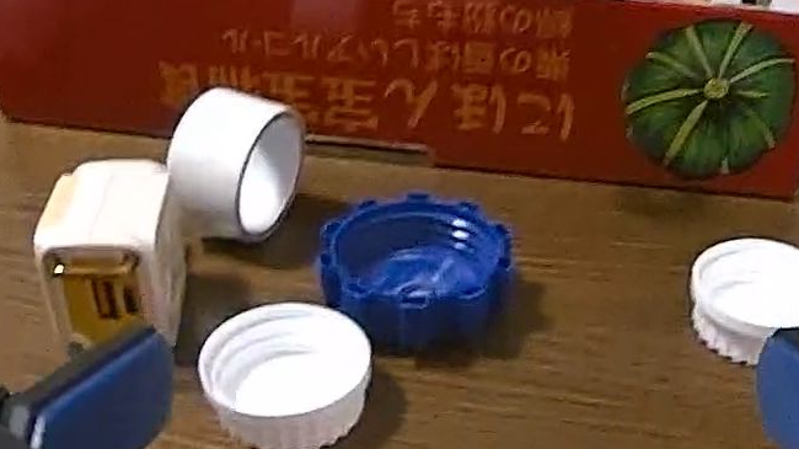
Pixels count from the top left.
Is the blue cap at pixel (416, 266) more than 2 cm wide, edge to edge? Yes
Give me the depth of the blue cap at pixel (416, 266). Around 26.5 cm
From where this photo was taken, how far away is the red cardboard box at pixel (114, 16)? Around 32.2 cm
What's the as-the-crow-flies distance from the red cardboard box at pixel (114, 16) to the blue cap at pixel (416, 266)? Around 15.3 cm
